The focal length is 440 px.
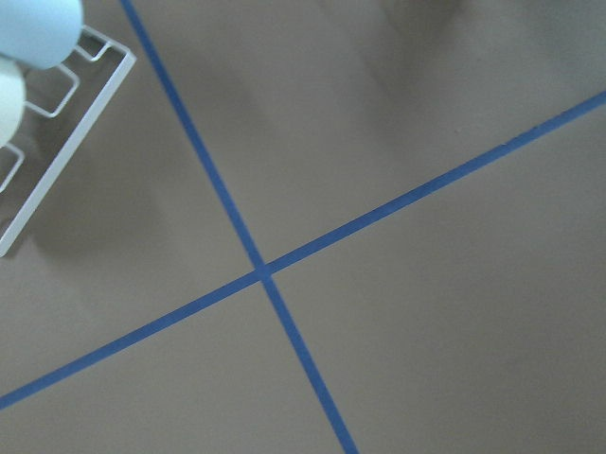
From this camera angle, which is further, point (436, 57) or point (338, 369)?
point (436, 57)

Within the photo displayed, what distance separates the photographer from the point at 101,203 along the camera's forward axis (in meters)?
0.391

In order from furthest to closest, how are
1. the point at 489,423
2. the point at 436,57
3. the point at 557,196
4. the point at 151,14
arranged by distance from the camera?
the point at 151,14 → the point at 436,57 → the point at 557,196 → the point at 489,423

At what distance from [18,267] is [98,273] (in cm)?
7.4

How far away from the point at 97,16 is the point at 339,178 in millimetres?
287

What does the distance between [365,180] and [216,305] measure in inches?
6.48

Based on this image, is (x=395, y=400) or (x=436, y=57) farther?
(x=436, y=57)

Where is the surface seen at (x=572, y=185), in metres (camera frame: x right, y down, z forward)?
(0.223, -0.036, 0.364)

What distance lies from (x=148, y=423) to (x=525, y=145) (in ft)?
1.272

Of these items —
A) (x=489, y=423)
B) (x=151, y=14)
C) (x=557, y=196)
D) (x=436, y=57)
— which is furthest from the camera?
(x=151, y=14)

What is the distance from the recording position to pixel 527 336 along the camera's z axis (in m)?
0.345

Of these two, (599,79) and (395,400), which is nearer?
(395,400)

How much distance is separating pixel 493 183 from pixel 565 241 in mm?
73

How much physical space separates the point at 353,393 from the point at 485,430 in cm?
10.3

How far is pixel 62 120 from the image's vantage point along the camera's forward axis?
404mm

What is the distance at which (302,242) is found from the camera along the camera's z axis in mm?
371

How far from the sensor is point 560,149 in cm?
37.0

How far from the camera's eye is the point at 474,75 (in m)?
0.388

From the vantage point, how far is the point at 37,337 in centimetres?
37.4

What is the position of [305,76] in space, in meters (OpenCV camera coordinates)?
(0.002, -0.139, 0.400)

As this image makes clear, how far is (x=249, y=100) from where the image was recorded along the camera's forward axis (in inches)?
15.71

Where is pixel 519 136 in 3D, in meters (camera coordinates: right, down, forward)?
(0.184, -0.079, 0.375)

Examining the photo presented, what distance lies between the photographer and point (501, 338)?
346 millimetres
